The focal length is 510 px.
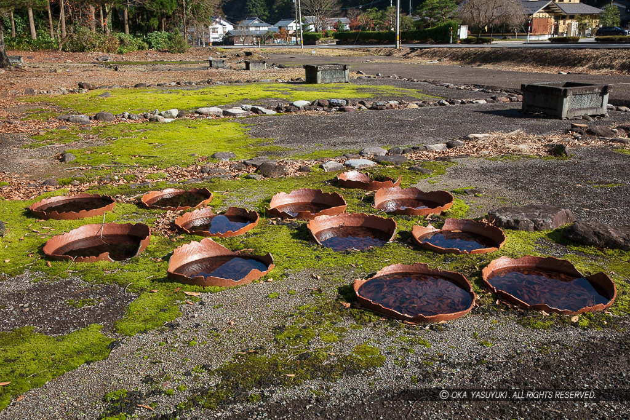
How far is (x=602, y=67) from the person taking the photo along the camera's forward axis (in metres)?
23.8

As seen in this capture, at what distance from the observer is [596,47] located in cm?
2862

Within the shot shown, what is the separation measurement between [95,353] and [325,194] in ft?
12.1

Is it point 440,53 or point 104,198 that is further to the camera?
point 440,53

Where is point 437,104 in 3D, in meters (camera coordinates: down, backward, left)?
(-3.08, -14.84, -3.59)

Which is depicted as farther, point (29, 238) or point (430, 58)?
point (430, 58)

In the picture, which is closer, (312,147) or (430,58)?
(312,147)

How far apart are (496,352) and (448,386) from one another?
535mm

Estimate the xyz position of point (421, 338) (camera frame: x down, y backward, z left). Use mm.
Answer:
(905, -3572, -747)

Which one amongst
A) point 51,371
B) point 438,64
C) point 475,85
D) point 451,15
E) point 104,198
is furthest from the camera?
point 451,15

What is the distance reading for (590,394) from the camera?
3.01 meters

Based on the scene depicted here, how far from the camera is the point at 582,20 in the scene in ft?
186

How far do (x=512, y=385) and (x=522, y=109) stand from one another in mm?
11286

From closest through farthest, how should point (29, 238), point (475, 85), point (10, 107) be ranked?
1. point (29, 238)
2. point (10, 107)
3. point (475, 85)

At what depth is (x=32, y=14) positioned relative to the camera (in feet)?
111

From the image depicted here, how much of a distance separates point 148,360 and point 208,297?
92 centimetres

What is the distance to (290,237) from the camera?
215 inches

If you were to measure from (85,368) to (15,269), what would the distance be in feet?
6.46

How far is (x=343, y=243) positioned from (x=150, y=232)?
206 centimetres

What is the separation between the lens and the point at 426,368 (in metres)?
3.26

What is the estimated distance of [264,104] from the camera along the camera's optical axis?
1507cm

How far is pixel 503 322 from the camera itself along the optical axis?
148 inches

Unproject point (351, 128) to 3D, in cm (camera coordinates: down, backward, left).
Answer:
(-185, -1150, -83)
